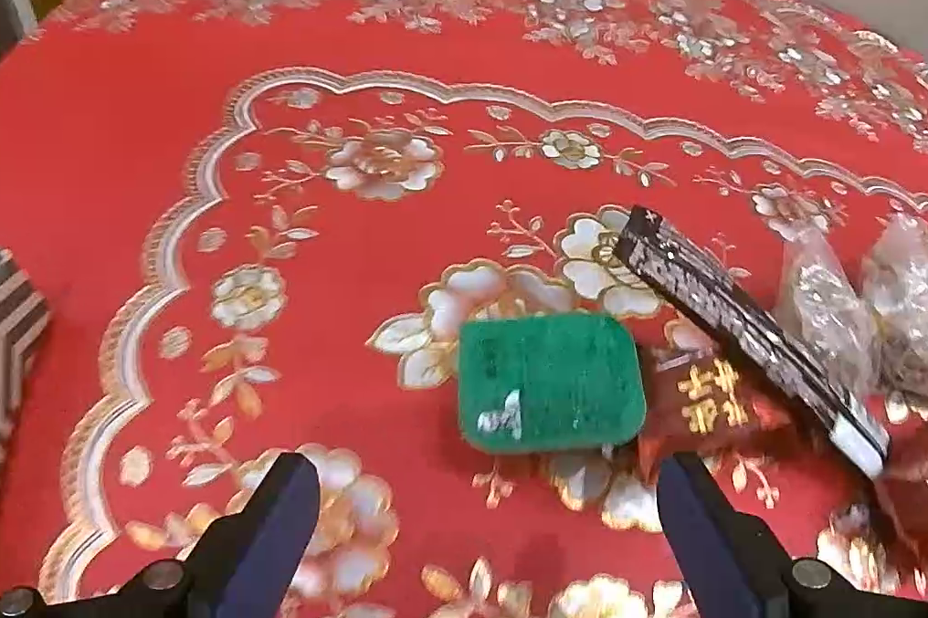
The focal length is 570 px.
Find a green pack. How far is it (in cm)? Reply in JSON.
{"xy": [552, 382], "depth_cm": 16.1}
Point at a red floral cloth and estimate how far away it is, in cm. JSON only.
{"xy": [298, 142], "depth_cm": 23.0}
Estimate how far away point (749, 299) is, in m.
0.17
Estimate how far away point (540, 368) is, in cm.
16.4
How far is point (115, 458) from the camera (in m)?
0.15
